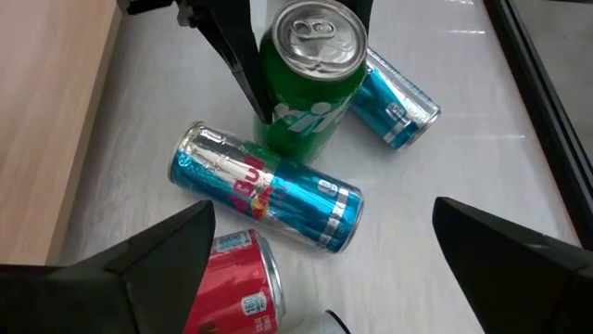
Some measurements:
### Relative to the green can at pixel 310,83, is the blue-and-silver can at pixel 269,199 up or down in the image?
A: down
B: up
A

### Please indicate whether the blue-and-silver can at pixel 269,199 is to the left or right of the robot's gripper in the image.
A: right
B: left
B

